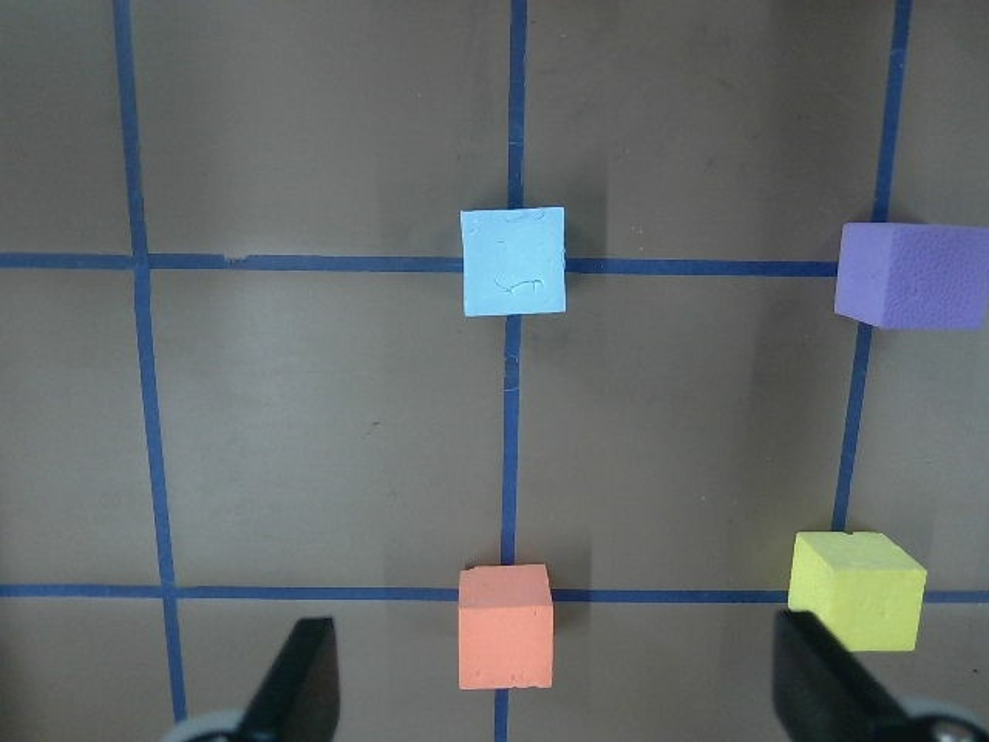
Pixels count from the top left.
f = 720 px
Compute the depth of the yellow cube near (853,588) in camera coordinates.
46.2 cm

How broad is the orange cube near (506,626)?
6.2 cm

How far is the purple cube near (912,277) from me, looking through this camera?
41.5 cm

